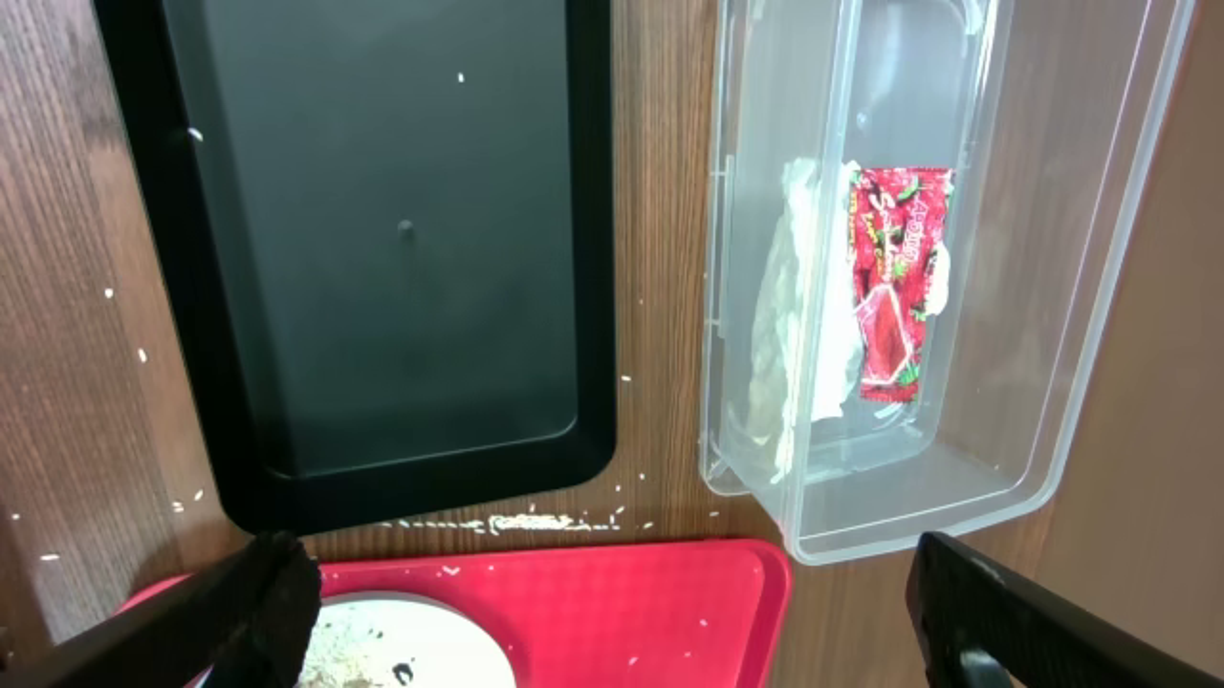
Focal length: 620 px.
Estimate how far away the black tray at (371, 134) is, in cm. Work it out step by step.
True size: about 20.6 cm
Edges: (162, 267), (613, 259)
Apparent size = sqrt((613 - 162)^2 + (267 - 259)^2) = 451 px
Depth = focal length * true size / apparent size = 620 * 20.6 / 451 = 28.3 cm
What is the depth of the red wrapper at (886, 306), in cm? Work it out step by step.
True size: about 12.9 cm
Edges: (876, 400), (902, 169)
Apparent size = sqrt((902 - 876)^2 + (400 - 169)^2) = 232 px
Depth = focal length * true size / apparent size = 620 * 12.9 / 232 = 34.5 cm
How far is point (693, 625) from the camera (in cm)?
43.8
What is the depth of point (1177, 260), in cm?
44.5
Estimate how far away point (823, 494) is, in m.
0.401
